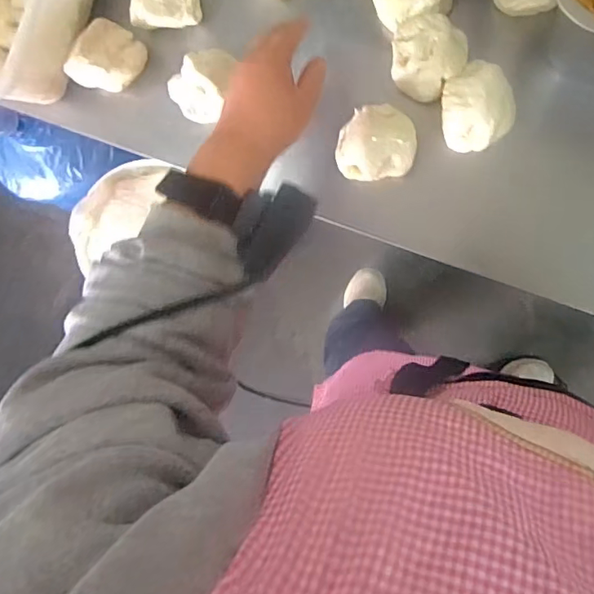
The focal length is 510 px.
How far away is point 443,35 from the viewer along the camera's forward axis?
0.425 metres

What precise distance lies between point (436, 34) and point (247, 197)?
0.244 metres

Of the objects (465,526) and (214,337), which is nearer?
(465,526)

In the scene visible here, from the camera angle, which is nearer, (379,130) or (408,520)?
(408,520)

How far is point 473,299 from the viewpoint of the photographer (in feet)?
4.083

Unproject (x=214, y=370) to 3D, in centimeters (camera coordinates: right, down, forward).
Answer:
(-5.0, 4.4, 36.9)

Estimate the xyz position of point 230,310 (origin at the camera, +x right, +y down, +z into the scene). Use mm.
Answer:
(-42, 5, 379)

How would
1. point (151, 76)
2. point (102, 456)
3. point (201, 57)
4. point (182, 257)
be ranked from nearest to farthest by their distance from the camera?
point (102, 456) → point (182, 257) → point (201, 57) → point (151, 76)

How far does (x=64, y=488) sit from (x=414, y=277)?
1103 mm

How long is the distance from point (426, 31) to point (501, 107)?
0.339ft

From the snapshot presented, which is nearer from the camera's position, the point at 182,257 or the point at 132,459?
the point at 132,459

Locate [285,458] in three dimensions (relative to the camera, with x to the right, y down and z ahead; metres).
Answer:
(-0.001, 0.070, 0.254)

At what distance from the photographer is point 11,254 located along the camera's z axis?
1.631m

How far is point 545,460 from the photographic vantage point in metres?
0.237

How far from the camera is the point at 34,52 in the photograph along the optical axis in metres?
0.527

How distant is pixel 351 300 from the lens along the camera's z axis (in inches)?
49.85

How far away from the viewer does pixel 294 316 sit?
136.9 centimetres

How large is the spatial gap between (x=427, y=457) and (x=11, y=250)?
5.395 feet

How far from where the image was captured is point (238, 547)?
204 millimetres

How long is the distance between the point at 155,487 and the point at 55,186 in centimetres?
104.0

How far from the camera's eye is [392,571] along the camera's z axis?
19.5 cm

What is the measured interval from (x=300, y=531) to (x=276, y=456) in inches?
2.01

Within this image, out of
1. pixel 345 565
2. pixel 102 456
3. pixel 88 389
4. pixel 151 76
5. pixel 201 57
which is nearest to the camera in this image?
pixel 345 565
